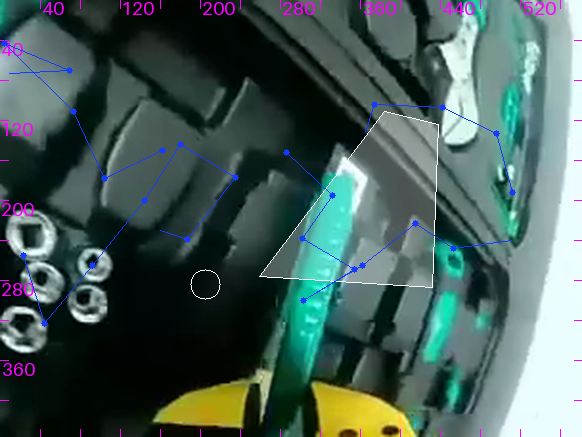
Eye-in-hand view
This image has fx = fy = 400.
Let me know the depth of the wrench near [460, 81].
19.3 cm.
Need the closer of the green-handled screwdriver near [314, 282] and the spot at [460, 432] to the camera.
The green-handled screwdriver near [314, 282].
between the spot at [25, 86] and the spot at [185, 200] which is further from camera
The spot at [185, 200].
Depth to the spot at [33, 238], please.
9.2 cm.
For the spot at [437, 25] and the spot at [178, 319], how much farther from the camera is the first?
6.6 cm.
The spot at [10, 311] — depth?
8.2 cm.
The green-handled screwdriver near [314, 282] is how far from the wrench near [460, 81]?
14.5 cm.
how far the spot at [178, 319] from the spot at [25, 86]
7.6 cm.
